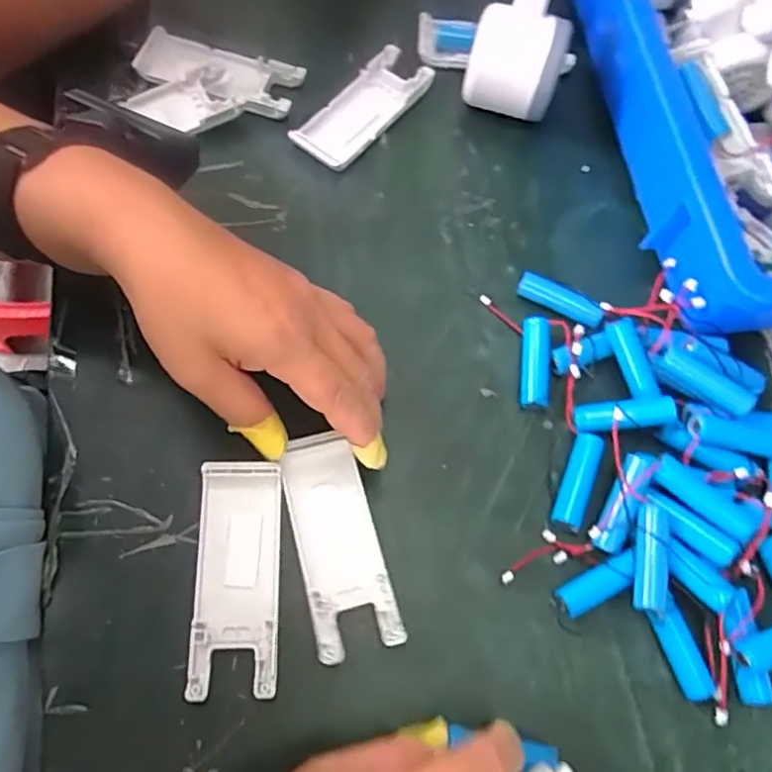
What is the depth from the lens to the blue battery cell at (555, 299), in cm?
35.3
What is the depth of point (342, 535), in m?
0.295
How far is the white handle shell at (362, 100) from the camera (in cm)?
40.4
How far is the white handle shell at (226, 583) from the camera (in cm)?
29.3
